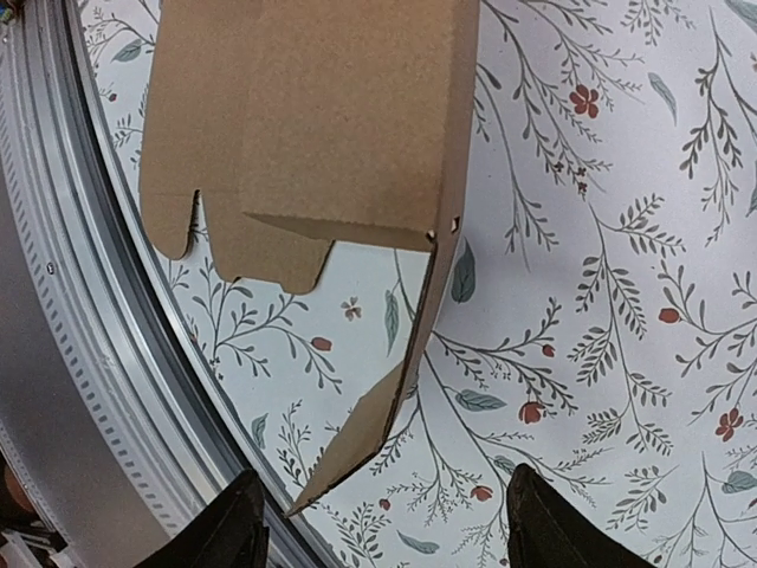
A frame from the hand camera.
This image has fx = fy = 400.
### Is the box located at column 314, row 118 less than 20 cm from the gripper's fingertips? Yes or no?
Yes.

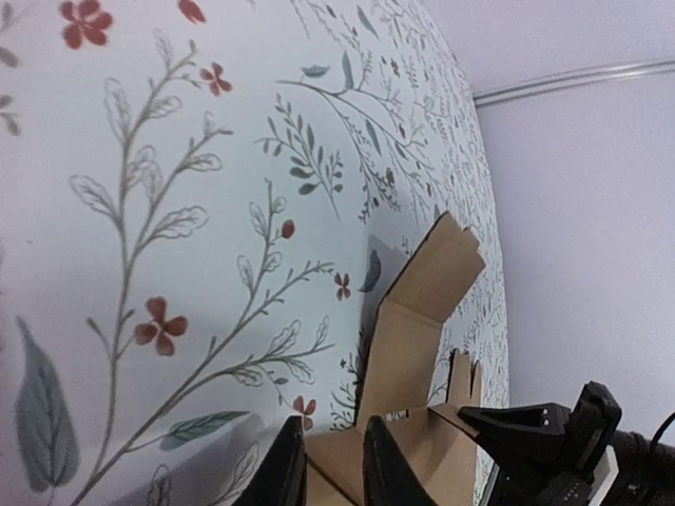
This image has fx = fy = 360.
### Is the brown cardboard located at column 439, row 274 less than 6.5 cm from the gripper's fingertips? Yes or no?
No.

